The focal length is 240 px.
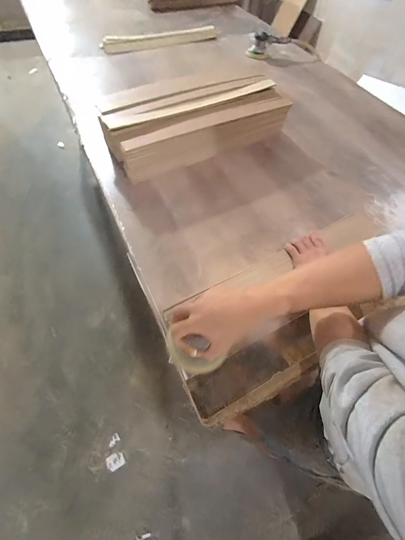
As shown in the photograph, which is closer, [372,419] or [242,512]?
[372,419]

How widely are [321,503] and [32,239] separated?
2127 mm

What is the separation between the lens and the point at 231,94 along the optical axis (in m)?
0.759

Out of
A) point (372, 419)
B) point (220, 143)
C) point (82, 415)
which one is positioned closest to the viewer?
point (372, 419)

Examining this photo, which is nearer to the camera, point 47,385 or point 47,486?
point 47,486

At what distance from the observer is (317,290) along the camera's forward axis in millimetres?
326

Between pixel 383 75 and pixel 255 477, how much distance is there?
118.71 inches

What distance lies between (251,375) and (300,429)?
1.196 ft

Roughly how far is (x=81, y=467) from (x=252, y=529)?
0.813 meters

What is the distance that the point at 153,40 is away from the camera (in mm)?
1077

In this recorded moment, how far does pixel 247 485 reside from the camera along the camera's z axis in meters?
1.099

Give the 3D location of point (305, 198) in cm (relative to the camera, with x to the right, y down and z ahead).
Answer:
(31.8, -21.9, 73.1)

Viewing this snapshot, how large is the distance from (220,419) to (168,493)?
0.985m

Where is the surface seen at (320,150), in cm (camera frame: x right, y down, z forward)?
(43.3, -44.0, 86.8)

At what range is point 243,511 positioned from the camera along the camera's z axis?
106.5 cm

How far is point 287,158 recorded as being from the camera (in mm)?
825

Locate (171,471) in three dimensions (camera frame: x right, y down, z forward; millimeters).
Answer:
(-144, 940, 1106)

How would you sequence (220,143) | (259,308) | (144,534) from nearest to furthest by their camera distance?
(259,308) < (220,143) < (144,534)

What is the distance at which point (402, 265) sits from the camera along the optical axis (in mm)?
274

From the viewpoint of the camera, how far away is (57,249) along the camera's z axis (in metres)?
1.640

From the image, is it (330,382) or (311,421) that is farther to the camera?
(311,421)

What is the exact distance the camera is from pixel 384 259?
10.91 inches

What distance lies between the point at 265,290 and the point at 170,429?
1.168m
